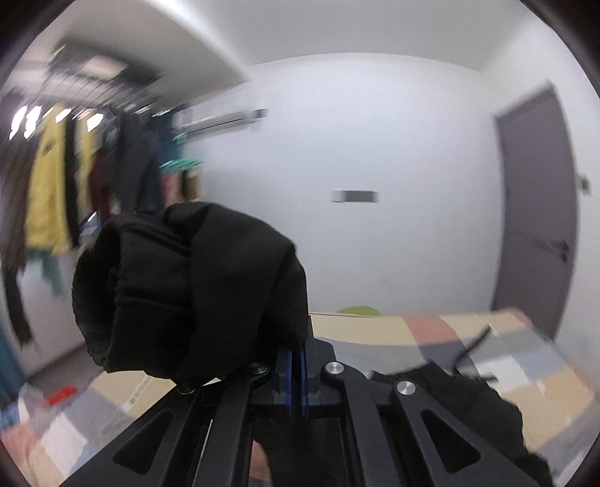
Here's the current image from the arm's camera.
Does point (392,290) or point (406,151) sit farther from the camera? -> Point (392,290).
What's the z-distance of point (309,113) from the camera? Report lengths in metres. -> 1.61 m.
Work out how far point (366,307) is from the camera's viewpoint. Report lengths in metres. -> 1.88 m.
